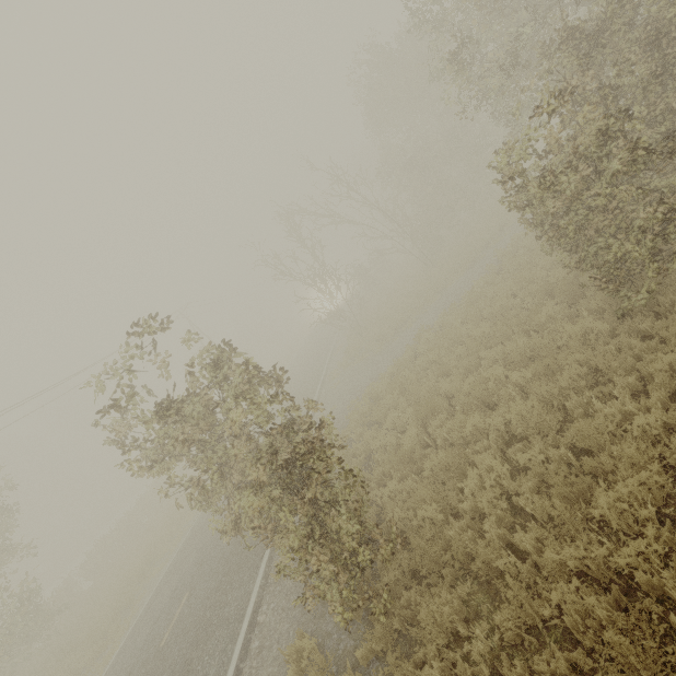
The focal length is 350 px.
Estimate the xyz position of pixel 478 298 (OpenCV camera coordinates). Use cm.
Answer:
(551, -156, 1370)

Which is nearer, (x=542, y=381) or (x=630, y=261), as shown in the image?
(x=630, y=261)

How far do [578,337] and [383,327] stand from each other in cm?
1281

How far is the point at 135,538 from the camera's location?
2285 centimetres

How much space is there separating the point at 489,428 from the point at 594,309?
137 inches

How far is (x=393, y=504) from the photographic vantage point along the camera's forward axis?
744 centimetres

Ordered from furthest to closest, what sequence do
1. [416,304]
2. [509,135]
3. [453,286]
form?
[416,304]
[453,286]
[509,135]

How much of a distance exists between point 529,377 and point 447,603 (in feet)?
15.9

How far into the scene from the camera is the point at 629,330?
6769 millimetres

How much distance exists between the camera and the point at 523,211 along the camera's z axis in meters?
7.74

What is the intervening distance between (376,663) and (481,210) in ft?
85.1

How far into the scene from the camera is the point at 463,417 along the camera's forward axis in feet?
25.2

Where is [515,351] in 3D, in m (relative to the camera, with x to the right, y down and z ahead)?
(4.20, 0.32, 8.25)

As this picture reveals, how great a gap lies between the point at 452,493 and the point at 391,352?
411 inches

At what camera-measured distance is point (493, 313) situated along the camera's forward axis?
1150 cm

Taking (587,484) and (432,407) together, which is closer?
(587,484)

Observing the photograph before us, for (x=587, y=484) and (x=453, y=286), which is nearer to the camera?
(x=587, y=484)

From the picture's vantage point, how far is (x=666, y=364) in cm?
548

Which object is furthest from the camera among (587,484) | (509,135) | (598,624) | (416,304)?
(416,304)

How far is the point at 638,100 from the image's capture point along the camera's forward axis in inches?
273

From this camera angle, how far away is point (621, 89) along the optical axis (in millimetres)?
7077

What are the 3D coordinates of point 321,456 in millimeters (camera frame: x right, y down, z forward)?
(-238, 1702, 5014)
